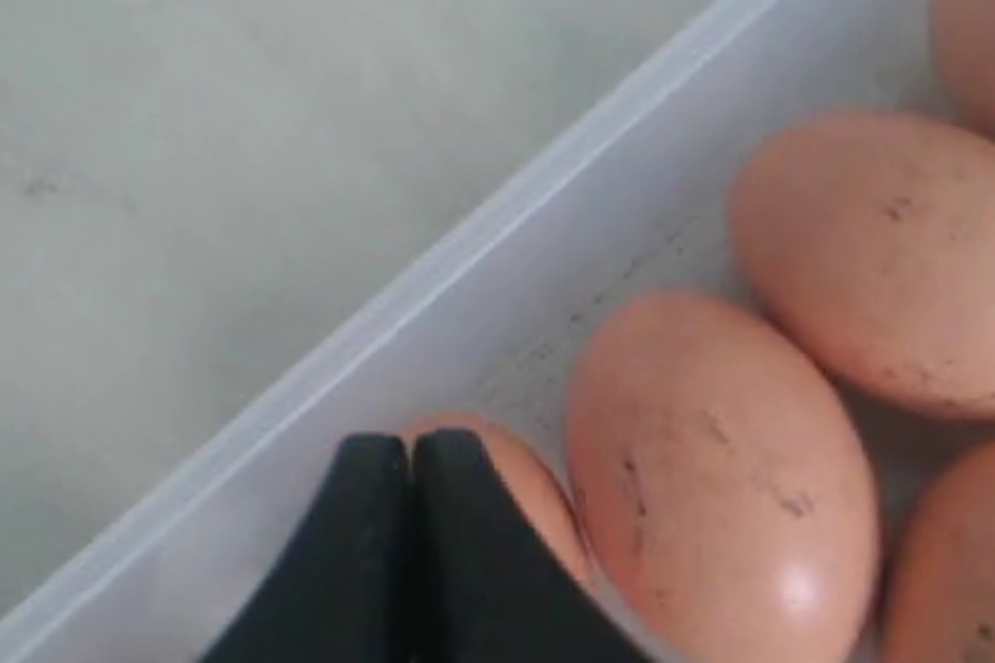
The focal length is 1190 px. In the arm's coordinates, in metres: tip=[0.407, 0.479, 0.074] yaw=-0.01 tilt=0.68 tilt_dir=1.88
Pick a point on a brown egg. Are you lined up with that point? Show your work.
Brown egg: at (906, 248)
Going straight down, the gripper lands at: (527, 536)
Gap right in the picture ≈ 0.059 m
Gap up in the picture ≈ 0.039 m
Picture right, in the arm's axes = (cos(yaw), sin(yaw)) = (cos(-0.01), sin(-0.01)) = (1.000, -0.010)
Picture up, in the arm's axes = (-sin(yaw), cos(yaw)) = (0.010, 1.000)
Move = gap right × picture right + gap up × picture up = 0.059 × (1.000, -0.010) + 0.039 × (0.010, 1.000) = (0.059, 0.038) m
Goal = tip + move = (0.407, 0.479) + (0.059, 0.038) = (0.466, 0.517) m
Distance to move = √(0.059² + 0.038²) = 0.070 m
Lined up (within 0.02 m)? 0.070 ≥ 0.02, so no
